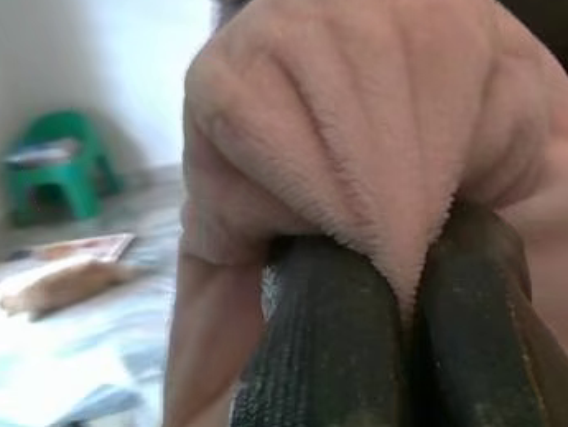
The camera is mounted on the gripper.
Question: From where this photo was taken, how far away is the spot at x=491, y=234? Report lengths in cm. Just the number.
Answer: 7.7

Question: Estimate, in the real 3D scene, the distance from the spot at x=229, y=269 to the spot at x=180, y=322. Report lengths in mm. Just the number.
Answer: 20

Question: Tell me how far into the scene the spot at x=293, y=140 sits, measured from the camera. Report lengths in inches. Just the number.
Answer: 3.1

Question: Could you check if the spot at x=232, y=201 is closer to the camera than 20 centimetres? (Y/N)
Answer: Y.

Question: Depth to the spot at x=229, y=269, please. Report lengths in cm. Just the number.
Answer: 10.6

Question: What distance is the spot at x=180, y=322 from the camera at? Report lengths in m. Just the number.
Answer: 0.121

